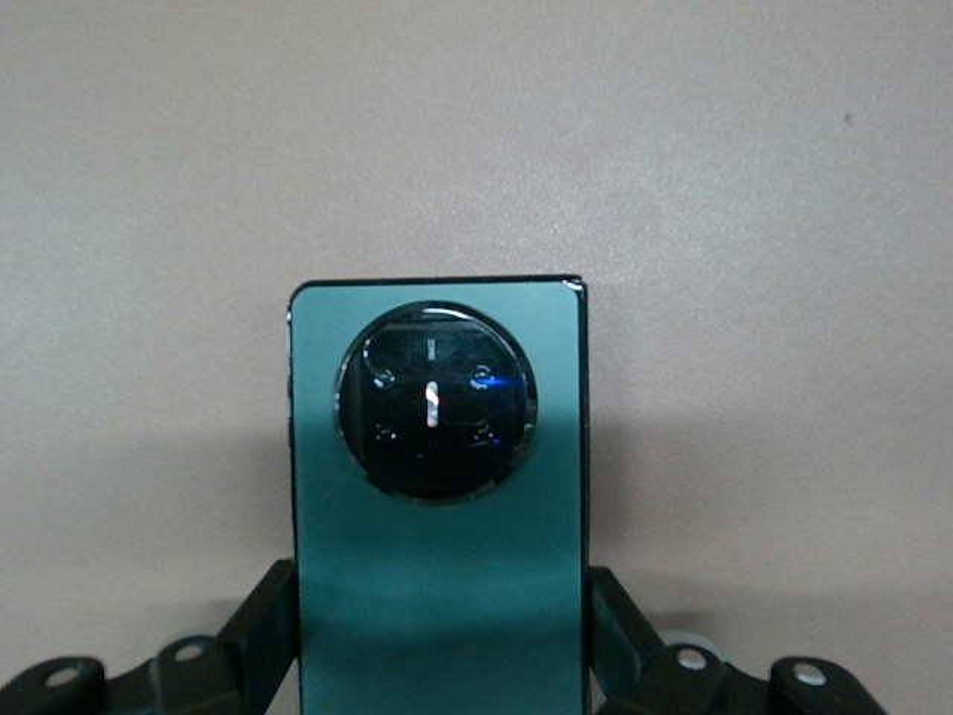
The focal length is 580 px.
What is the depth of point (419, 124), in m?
0.14
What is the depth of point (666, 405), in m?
0.14
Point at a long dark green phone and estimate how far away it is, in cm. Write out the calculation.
Pixel: (438, 391)
Endpoints: (294, 496), (586, 495)
Apparent size = √((586 − 294)² + (496 − 495)²) = 292 px
True size ≈ 6.8 cm
Depth = focal length × true size ÷ apparent size = 580 × 6.8 ÷ 292 = 13.5 cm
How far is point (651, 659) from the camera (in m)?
0.11
